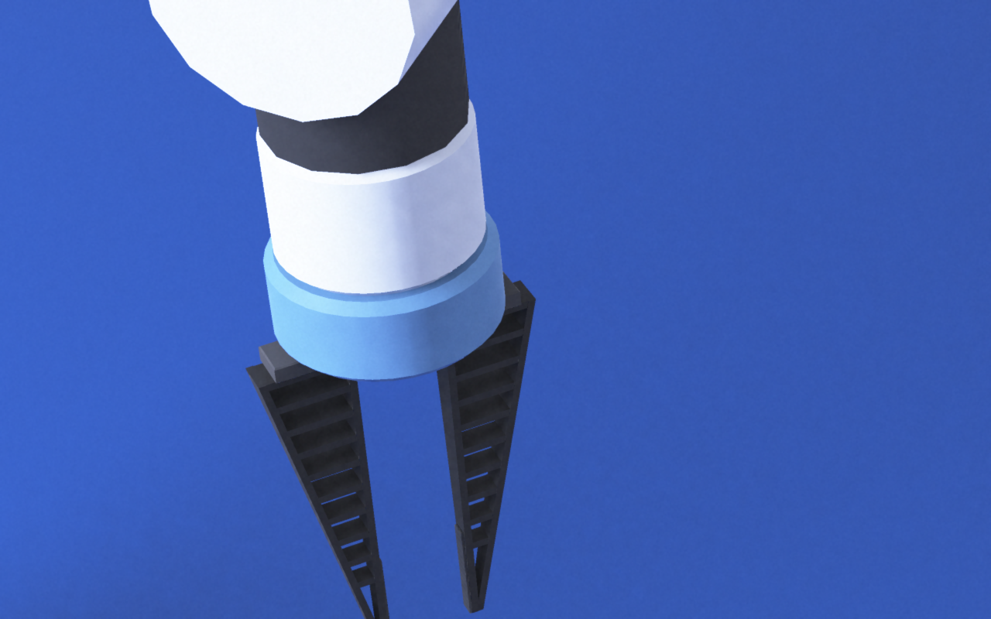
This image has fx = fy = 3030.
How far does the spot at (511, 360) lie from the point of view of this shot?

About 1002 mm.

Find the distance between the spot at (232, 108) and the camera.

About 1744 mm.

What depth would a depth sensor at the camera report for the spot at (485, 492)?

About 1029 mm.

